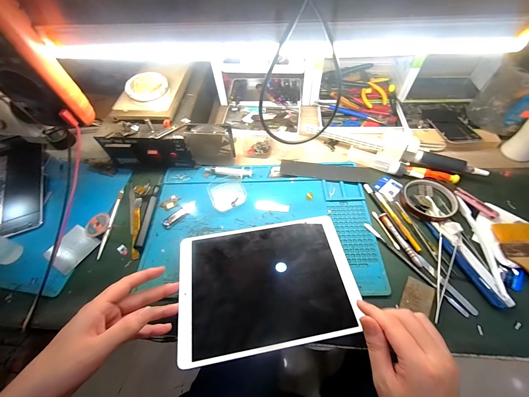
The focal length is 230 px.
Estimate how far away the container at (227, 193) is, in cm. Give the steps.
Edges: (210, 200), (243, 187)
Real span ~ 6.6 cm
Apparent span = sqrt((243 - 210)**2 + (200 - 187)**2) = 35 px
Depth = focal length * real span / apparent span = 230 * 6.6 / 35 = 43.4 cm
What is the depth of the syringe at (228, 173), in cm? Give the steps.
Edges: (204, 171), (252, 173)
Real span ~ 9.4 cm
Apparent span = sqrt((252 - 204)**2 + (173 - 171)**2) = 48 px
Depth = focal length * real span / apparent span = 230 * 9.4 / 48 = 45.0 cm
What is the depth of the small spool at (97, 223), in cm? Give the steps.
Edges: (108, 214), (88, 236)
Real span ~ 5.1 cm
Apparent span = sqrt((108 - 88)**2 + (236 - 214)**2) = 30 px
Depth = focal length * real span / apparent span = 230 * 5.1 / 30 = 39.1 cm
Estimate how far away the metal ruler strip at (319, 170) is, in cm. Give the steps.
Edges: (279, 167), (369, 176)
Real span ~ 17.6 cm
Apparent span = sqrt((369 - 279)**2 + (176 - 167)**2) = 90 px
Depth = focal length * real span / apparent span = 230 * 17.6 / 90 = 45.0 cm
